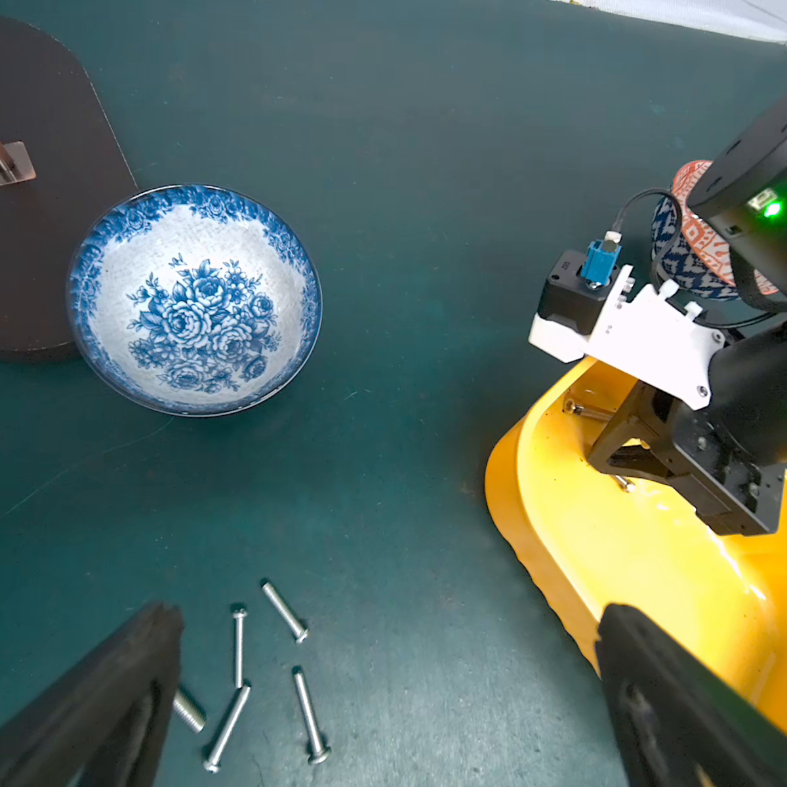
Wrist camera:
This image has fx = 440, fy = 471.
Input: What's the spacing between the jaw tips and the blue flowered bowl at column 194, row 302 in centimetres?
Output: 21.9 centimetres
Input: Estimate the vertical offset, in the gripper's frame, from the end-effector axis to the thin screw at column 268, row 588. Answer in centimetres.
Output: down 10.6 centimetres
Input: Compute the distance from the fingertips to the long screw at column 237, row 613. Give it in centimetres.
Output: 16.2 centimetres
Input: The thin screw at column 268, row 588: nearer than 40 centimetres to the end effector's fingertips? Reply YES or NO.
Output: YES
